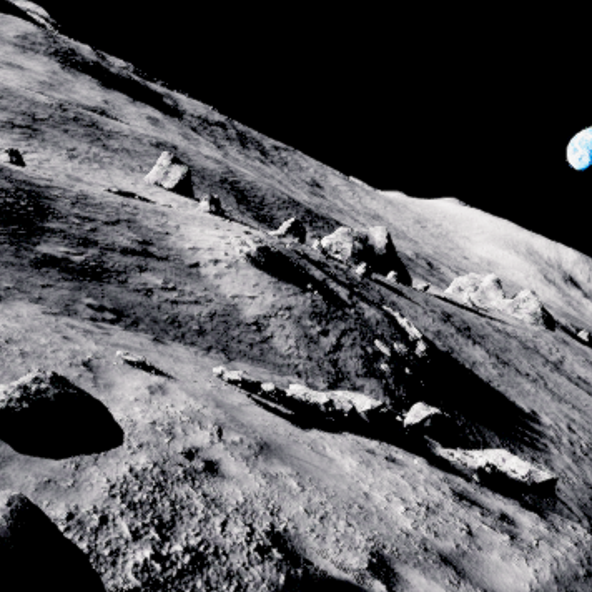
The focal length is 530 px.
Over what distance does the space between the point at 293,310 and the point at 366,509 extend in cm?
1929

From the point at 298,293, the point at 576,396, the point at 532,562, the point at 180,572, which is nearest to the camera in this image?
the point at 180,572

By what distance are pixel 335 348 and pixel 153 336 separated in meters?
12.2

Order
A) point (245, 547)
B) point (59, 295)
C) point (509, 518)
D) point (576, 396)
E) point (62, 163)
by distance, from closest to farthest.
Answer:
point (245, 547), point (509, 518), point (59, 295), point (576, 396), point (62, 163)

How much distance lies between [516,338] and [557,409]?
93.2ft

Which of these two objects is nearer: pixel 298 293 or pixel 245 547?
pixel 245 547

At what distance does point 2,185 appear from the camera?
20621 mm

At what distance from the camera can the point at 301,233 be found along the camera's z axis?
76.5 meters

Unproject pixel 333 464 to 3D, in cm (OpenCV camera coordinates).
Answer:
(55, 250, 861)

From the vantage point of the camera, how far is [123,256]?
2048 cm

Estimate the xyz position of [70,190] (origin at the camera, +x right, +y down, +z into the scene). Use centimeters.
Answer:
(-1181, -559, 2700)

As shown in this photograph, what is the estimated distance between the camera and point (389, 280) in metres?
67.3

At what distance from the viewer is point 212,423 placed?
7744mm

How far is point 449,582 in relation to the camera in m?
5.88

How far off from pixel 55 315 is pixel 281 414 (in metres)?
5.14

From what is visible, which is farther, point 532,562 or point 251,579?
point 532,562

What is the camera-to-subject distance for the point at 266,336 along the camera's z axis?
21.7 m

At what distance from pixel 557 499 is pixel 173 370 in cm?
2131

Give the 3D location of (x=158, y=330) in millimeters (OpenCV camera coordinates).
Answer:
(-3885, 875, 15175)

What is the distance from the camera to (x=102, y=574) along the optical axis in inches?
157

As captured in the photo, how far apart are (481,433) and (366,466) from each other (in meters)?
20.6

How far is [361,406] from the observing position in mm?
9098

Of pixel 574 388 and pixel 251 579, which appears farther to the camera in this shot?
pixel 574 388
